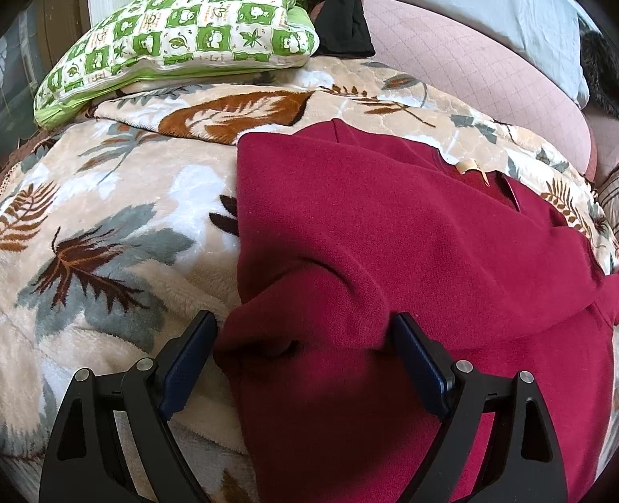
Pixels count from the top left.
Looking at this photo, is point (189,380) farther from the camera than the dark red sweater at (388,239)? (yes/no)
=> no
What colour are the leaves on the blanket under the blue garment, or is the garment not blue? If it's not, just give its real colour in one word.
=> Red
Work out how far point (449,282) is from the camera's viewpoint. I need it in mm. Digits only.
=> 115
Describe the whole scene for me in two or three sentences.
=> A dark red garment lies partly folded on a beige blanket printed with brown and grey leaves. Two black gripper fingers reach in from the bottom, on and beside the cloth. Behind it are a green and white patterned pillow or cushion, a pink quilted surface and some light blue fabric.
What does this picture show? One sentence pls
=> A black two-fingered gripper is positioned at a dark red garment lying on a leaf-print blanket.
